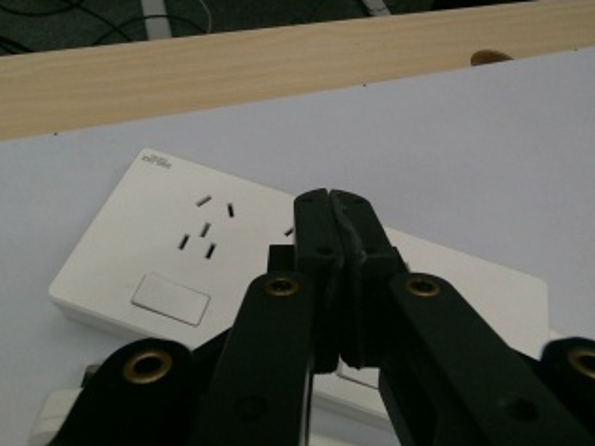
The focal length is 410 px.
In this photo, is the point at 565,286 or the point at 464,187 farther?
the point at 464,187

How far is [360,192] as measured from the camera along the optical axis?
24.1 cm

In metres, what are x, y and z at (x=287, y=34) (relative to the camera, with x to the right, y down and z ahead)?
(-0.009, -0.158, 0.341)

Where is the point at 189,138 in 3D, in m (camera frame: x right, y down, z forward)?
(-0.065, -0.051, 0.246)

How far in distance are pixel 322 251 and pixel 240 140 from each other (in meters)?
0.18

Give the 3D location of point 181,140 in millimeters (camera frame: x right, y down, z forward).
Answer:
(-69, -50, 245)

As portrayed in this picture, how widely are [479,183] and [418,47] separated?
0.16m

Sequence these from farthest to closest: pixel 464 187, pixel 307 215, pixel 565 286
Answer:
pixel 464 187
pixel 565 286
pixel 307 215

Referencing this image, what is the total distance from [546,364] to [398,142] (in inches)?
8.63

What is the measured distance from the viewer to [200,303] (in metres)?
0.17

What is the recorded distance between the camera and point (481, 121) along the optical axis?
11.20 inches

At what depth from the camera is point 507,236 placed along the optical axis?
0.24 metres

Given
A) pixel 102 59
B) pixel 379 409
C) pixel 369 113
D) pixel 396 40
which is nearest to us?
pixel 379 409

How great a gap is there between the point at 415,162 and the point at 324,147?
58mm

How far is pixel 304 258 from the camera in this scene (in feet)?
0.27

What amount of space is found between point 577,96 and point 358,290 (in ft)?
1.07

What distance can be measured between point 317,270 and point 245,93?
246 millimetres

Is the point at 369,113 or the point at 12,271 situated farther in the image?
the point at 369,113

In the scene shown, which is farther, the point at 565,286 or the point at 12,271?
the point at 565,286

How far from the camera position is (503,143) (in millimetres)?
277

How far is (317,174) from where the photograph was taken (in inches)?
9.62

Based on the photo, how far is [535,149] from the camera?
0.911 feet

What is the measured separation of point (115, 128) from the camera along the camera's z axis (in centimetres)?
24.3
